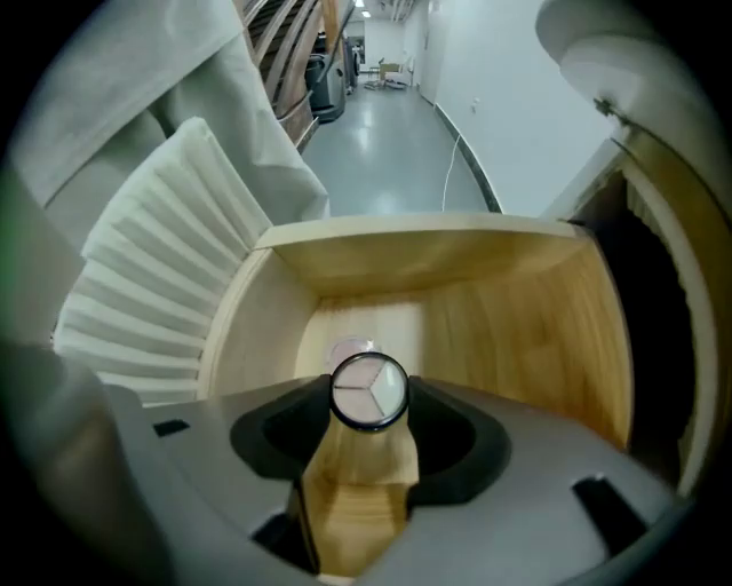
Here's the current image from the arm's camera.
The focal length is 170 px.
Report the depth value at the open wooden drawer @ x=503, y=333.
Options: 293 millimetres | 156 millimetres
156 millimetres
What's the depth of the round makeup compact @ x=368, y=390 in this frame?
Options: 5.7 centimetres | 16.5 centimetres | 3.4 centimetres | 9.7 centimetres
9.7 centimetres
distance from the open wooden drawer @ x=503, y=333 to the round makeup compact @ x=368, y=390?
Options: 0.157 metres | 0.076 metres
0.157 metres
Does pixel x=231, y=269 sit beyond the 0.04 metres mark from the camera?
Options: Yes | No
Yes
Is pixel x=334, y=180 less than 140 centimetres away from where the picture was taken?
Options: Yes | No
Yes
